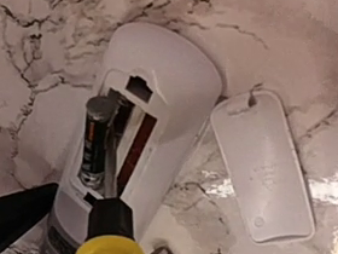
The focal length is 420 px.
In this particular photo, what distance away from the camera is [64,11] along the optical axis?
0.170 metres

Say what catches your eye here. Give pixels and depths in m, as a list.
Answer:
- flat white cover [264, 167]: 0.150 m

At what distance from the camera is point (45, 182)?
0.208 m

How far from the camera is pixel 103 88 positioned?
15.5 cm

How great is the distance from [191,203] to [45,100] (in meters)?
0.083

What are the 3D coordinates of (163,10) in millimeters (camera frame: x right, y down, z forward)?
(-1, -43, 152)

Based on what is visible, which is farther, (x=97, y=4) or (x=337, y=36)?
(x=97, y=4)

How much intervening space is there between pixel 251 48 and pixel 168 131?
4.1 cm

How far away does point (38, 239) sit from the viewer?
227mm

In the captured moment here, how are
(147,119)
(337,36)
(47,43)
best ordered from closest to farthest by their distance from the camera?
(337,36), (147,119), (47,43)

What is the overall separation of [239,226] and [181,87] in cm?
6.4

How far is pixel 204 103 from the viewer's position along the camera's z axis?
14.9 cm

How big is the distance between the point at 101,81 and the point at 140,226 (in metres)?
0.065

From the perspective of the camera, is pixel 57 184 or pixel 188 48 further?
pixel 57 184

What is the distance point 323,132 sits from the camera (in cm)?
14.0

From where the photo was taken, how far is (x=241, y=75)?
14.7cm

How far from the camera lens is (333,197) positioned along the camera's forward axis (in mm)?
146

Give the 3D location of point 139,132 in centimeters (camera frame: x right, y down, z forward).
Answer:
(-1.1, 0.2, 15.4)
